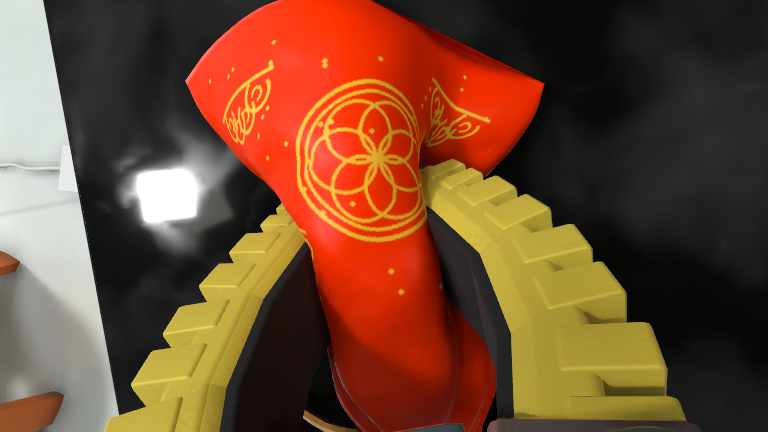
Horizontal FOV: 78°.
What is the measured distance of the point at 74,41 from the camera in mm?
166

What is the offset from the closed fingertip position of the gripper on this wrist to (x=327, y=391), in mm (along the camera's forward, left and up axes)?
(12, 17, -54)

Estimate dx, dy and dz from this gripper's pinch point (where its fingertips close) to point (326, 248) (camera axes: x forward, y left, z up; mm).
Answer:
(-34, 12, -5)

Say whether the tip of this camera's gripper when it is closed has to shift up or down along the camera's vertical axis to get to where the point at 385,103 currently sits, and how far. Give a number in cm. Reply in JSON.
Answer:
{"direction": "up", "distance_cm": 2.8}

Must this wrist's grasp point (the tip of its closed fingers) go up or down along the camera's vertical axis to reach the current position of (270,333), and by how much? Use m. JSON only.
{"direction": "down", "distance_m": 0.021}

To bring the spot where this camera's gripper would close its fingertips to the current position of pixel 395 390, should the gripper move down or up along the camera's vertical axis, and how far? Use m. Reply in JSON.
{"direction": "down", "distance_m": 0.040}

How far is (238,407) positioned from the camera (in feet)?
0.257

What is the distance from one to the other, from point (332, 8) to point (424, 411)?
0.330 feet

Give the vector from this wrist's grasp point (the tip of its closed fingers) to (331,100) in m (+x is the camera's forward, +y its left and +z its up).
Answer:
(-0.034, 0.011, 0.028)

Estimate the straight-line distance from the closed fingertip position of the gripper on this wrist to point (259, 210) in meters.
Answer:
0.043

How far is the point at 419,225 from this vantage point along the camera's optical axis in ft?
0.361

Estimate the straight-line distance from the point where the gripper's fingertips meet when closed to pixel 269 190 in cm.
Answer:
4.1

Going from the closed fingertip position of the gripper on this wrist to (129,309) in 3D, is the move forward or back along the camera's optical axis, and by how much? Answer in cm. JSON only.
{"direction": "forward", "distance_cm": 2.1}

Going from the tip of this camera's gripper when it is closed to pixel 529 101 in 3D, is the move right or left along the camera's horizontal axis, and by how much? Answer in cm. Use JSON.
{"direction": "right", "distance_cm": 4.3}

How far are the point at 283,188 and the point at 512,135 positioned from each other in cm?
6.7

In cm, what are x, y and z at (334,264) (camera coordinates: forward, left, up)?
(10.7, 1.1, -1.1)

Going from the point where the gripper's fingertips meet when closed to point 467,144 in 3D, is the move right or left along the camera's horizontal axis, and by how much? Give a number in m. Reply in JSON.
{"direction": "right", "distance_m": 0.024}

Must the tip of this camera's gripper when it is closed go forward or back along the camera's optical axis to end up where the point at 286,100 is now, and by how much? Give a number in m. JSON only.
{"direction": "back", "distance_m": 0.032}

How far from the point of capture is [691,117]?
140 millimetres
